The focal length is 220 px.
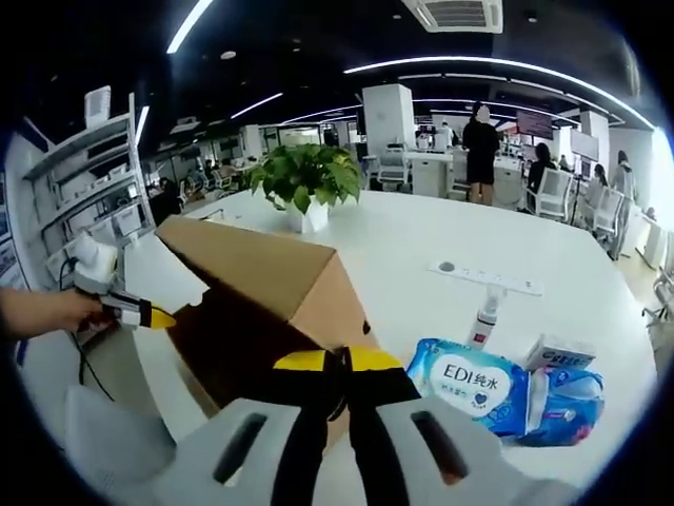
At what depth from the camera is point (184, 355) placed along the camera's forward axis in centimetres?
22.3

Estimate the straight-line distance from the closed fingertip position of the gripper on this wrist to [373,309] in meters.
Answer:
0.271

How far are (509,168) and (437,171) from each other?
101.7cm

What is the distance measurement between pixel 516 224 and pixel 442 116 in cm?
630.2

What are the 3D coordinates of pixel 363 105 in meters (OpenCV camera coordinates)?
(0.673, -3.698, 4.850)

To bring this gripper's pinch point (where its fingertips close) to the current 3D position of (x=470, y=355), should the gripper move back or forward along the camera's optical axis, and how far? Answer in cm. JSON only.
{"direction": "forward", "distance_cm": 9.6}

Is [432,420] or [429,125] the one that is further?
[429,125]

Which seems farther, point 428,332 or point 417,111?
point 417,111

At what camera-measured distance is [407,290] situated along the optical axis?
424 mm

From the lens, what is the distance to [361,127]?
17.200 ft

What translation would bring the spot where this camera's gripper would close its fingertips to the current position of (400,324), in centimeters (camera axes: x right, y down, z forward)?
(9.4, 7.0, 21.9)

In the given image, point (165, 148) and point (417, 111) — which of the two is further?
point (417, 111)

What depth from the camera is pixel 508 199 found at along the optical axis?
2149 millimetres

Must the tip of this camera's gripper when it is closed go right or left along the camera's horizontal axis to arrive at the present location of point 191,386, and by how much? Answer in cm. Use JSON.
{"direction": "left", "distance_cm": 24.6}

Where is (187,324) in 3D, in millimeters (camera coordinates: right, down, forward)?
(-238, 119, 279)

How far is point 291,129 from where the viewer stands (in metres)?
5.599

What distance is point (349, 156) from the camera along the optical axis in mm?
657

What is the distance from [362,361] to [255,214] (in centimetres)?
103.6

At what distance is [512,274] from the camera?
1.317 feet

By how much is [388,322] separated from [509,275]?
1.058 feet

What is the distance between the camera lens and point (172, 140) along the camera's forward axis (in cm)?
441.6

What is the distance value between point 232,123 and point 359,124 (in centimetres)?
382.7

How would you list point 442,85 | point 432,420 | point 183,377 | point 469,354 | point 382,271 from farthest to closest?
point 442,85 → point 382,271 → point 183,377 → point 469,354 → point 432,420

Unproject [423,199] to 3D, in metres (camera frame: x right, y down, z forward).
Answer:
(0.399, -0.229, 0.959)

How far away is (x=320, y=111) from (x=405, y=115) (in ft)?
7.944

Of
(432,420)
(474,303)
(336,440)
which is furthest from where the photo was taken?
(474,303)

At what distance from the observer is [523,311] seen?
0.989 feet
